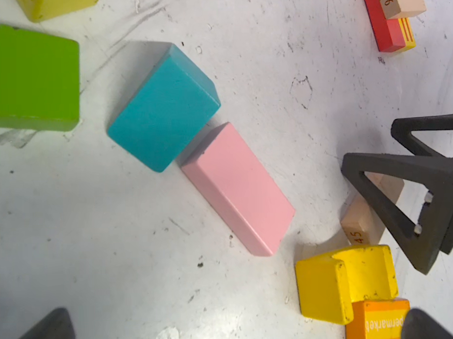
**To drag the red block at <386, 28> toward the centre of the photo, which way should it be pulled, right or left?
a) left
b) right**
a)

**If the rule is 'grab the teal block at <173, 105> unless it is closer to the camera than the red block at <386, 28>', should the teal block at <173, 105> be grabbed?
a) no
b) yes**
a)

**A point one quarter of the way from the pink block at <225, 169> toward the green block at <31, 70> lies on which side of the pink block at <225, 169>, left or right?
a) right
b) left**
b)

**In standard pixel coordinates, does the green block at <31, 70> have a larger x-coordinate than the red block at <386, 28>?
a) no
b) yes**
a)

